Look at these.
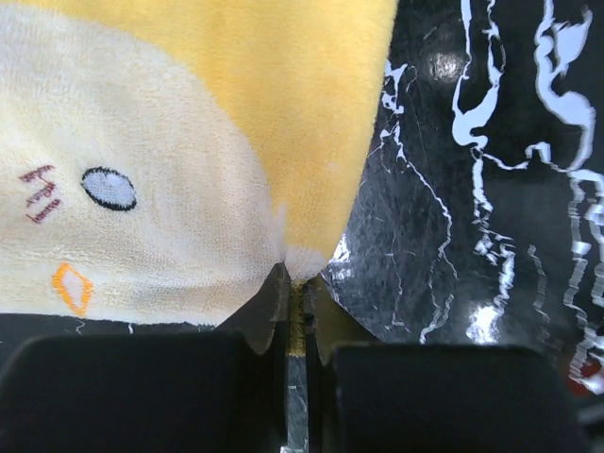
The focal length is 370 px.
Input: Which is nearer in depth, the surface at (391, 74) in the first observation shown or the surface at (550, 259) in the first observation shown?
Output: surface at (391, 74) in the first observation shown
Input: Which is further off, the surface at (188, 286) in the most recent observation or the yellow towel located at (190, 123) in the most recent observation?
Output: surface at (188, 286) in the most recent observation
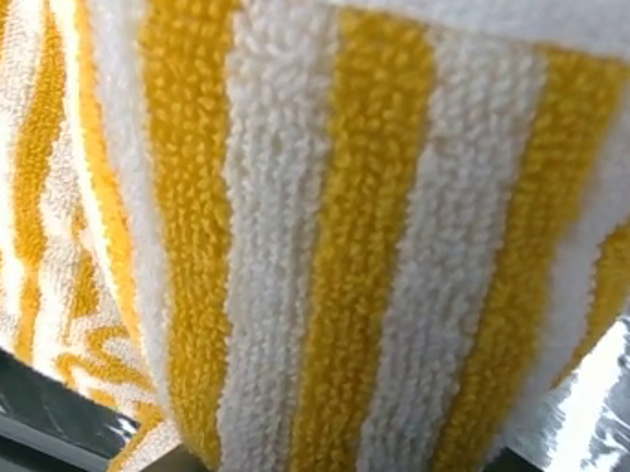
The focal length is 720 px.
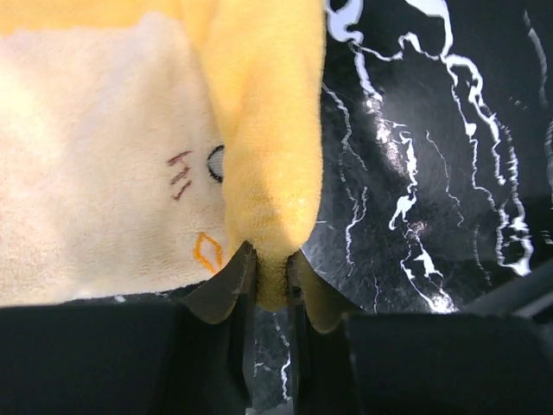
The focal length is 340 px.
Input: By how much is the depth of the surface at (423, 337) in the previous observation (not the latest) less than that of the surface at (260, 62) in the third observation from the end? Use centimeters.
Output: 5.0
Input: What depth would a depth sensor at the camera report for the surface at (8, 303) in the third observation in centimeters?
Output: 15.7
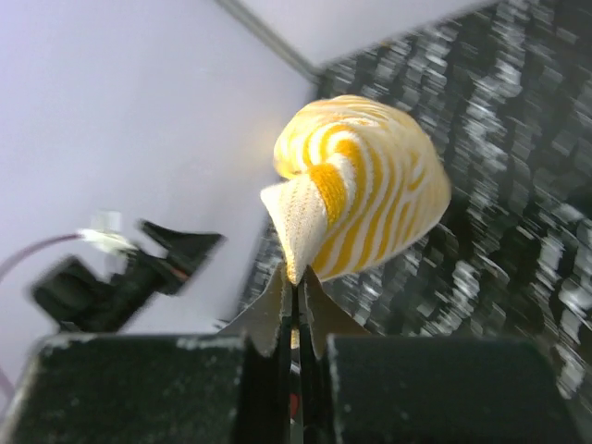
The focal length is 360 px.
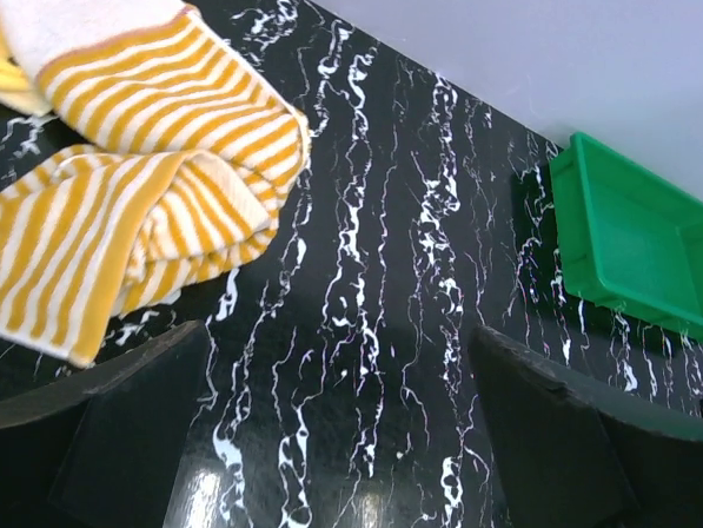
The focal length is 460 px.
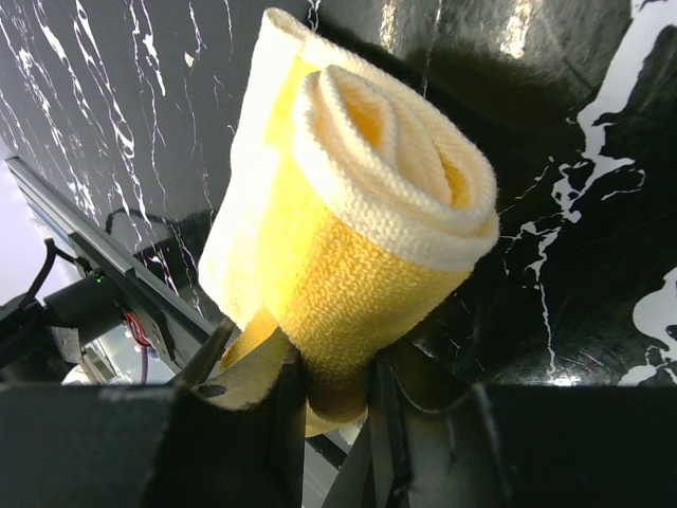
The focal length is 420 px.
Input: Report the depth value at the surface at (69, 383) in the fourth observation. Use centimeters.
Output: 3.2
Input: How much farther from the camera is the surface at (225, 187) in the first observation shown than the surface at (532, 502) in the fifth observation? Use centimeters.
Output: 4.0
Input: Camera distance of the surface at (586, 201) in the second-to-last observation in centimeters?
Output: 60.9
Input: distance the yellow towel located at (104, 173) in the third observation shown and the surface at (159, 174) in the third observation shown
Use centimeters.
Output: 2.4
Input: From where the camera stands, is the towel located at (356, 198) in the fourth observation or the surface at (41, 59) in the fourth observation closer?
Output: towel located at (356, 198) in the fourth observation
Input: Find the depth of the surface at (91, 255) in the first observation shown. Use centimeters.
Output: 14.6
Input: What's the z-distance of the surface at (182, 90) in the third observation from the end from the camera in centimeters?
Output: 80.3
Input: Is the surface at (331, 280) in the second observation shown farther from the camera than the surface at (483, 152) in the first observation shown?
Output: No.
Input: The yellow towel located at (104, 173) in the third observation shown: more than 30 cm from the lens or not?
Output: No.
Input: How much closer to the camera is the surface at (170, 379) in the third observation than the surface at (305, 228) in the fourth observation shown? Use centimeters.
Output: 10.2
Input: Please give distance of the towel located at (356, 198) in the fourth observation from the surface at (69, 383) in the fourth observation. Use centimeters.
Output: 14.6
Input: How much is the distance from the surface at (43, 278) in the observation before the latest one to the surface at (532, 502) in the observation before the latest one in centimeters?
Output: 30.3
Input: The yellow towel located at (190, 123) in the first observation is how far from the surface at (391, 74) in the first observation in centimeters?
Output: 8.1
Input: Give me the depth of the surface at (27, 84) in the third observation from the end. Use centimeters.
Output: 62.9
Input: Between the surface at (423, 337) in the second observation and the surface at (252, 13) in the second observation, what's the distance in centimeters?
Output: 3.7
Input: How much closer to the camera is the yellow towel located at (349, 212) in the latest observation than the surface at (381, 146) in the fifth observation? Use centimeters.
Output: 45.8
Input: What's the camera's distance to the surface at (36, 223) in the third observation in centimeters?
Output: 15.3
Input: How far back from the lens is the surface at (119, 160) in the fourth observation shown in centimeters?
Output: 73.8
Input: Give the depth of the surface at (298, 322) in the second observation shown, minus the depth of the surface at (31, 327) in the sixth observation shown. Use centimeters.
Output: -29.0
